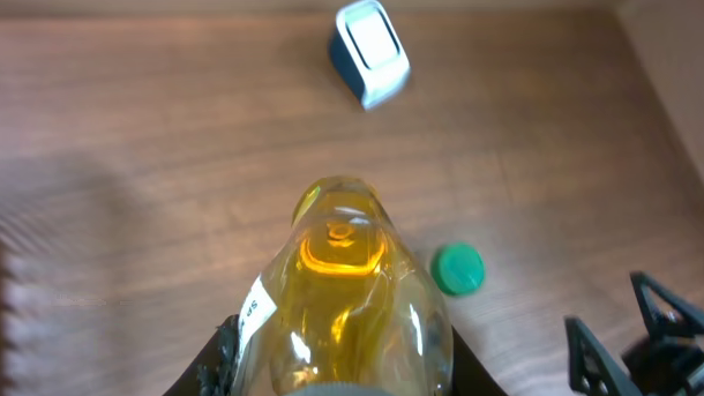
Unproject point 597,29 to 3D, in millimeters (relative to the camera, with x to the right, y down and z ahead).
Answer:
(533, -366, 817)

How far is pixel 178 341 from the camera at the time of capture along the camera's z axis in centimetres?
42.0

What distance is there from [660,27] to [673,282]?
533mm

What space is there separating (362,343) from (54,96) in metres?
0.564

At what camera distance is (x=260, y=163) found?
51.1cm

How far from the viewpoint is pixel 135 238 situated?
0.440 m

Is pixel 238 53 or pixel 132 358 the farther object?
pixel 238 53

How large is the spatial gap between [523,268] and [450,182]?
17.2cm

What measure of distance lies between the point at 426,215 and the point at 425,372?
19.99 inches

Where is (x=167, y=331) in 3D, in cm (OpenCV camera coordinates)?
(-21.0, 15.2, 41.9)

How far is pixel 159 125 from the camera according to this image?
0.489m

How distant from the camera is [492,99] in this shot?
667 mm

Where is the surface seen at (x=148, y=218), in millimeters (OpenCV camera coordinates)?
(-248, 25, 451)

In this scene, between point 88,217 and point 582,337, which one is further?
point 88,217

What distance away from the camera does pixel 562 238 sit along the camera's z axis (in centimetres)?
61.8

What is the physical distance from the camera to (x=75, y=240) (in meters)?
0.421

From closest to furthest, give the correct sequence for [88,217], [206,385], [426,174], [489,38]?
[206,385] → [88,217] → [426,174] → [489,38]

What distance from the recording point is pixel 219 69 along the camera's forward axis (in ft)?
1.758

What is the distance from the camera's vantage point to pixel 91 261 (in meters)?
0.419

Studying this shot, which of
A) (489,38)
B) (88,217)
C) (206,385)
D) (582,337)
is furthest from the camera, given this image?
(489,38)

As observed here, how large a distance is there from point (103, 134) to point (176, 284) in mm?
213

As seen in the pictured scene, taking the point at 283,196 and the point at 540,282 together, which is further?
the point at 540,282

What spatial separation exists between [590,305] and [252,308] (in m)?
0.668
